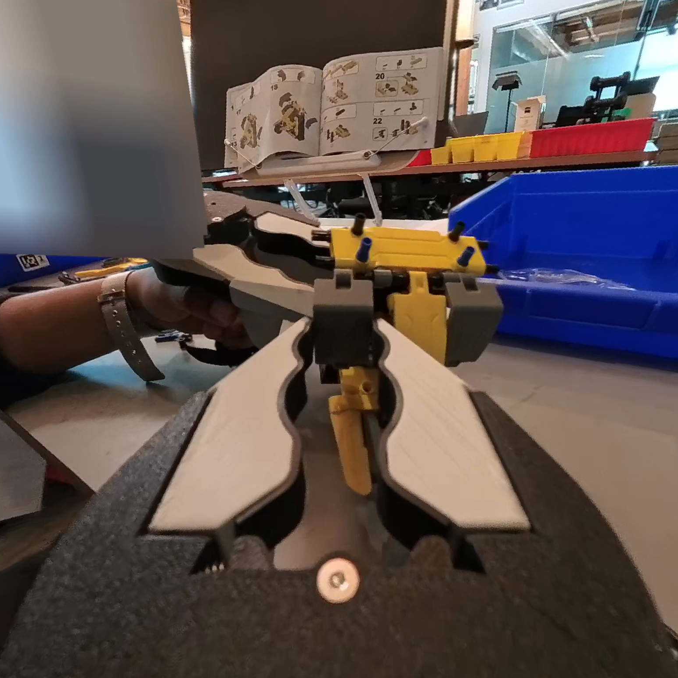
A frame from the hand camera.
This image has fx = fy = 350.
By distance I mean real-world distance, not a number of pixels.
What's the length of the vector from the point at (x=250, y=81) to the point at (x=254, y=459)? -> 71.6 cm
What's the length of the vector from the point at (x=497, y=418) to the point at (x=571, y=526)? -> 2.8 cm
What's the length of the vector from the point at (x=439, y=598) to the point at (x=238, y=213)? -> 23.8 cm
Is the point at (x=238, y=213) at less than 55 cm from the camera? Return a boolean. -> true
